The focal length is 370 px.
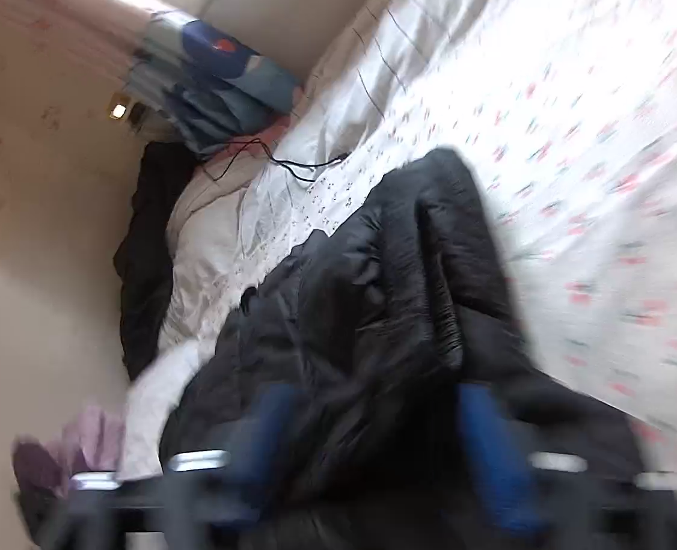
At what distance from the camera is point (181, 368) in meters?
0.656

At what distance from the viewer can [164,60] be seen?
0.710 metres

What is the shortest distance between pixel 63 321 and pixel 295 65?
0.939m

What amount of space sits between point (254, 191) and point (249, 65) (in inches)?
11.91

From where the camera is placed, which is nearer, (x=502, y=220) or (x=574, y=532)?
(x=574, y=532)

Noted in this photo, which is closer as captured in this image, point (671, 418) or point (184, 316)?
point (671, 418)

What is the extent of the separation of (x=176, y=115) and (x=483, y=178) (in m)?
0.843

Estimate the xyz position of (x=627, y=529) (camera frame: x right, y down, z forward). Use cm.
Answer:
(5.5, 4.9, 4.2)

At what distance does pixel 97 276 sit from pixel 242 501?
3.896 ft

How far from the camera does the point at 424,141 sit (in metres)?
0.394

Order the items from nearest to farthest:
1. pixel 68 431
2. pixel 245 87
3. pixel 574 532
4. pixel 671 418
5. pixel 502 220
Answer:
pixel 574 532, pixel 671 418, pixel 502 220, pixel 68 431, pixel 245 87

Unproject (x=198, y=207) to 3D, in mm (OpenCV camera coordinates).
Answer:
(-331, -161, 817)

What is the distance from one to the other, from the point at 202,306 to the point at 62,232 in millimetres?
692

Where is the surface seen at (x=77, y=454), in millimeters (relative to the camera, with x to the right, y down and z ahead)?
(-496, 316, 500)

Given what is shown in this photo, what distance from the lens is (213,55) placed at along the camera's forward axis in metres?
0.691

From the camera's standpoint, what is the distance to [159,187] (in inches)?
36.54

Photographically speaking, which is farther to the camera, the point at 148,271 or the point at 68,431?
the point at 148,271

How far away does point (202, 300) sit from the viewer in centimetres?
74.2

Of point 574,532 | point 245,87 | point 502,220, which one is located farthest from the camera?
point 245,87

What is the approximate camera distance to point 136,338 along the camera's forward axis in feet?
2.653

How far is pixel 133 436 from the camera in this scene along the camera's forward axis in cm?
55.0

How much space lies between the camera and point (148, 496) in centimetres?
6.3
